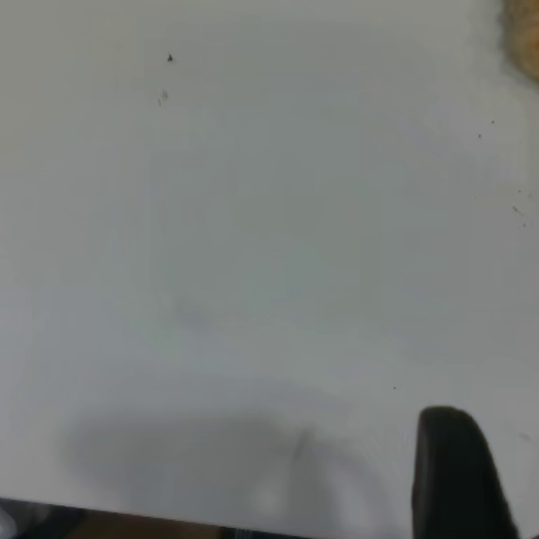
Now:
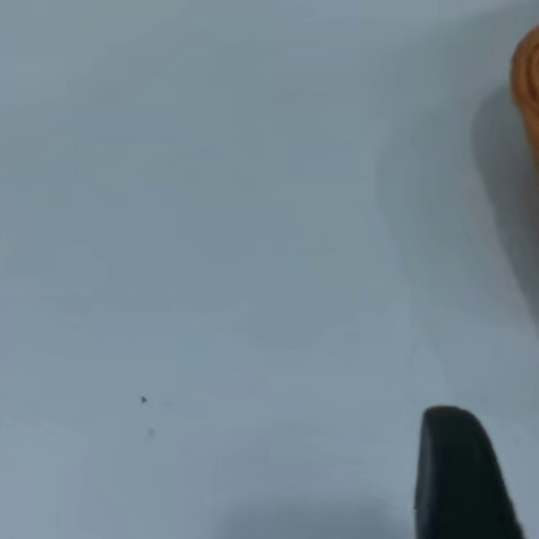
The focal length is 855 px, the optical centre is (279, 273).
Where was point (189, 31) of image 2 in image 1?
out of view
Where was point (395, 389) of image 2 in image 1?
[457, 156]
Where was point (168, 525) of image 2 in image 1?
[151, 197]
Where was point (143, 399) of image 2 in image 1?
[172, 55]
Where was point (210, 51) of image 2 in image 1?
out of view
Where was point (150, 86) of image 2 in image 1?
out of view
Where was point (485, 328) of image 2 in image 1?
out of view
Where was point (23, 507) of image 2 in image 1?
out of view
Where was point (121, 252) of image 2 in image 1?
out of view
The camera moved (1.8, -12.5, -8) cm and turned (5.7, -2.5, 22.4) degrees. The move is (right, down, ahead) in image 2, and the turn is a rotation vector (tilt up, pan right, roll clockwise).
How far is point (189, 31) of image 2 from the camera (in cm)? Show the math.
In image 1: out of view, so can't triangulate
Depth ~ 61.6 cm
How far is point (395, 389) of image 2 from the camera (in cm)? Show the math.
In image 1: (457, 156)
Lens distortion: small
With the camera's turn undone = (457, 156) rotated by (-5.7, 2.5, -22.4) degrees = (451, 173)
Parallax in y = 173 - 389 = -216 px
Pixels from centre = 173 - 273 = -100 px
Depth = (focal length * move down - pixels from centre * move ahead) / parallax = (855 * (-12.5) - (-100) * (-8)) / (-216) = (-10687.5 - 800) / (-216) = -11487.5 / (-216) = 53.2 cm
